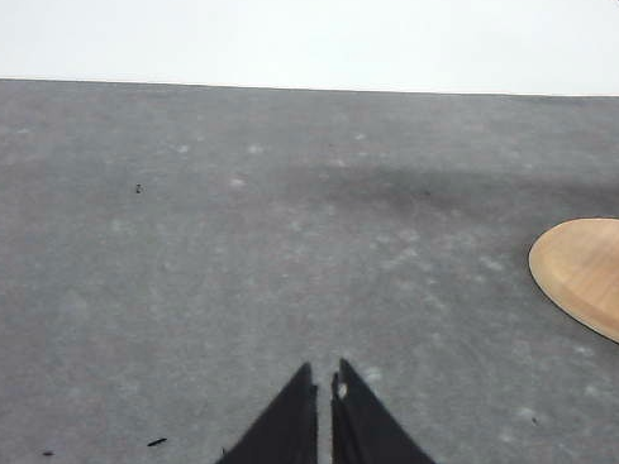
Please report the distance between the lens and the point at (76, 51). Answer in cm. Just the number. 67.2
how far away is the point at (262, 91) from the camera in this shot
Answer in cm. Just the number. 70.0
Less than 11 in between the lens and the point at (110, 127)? nope
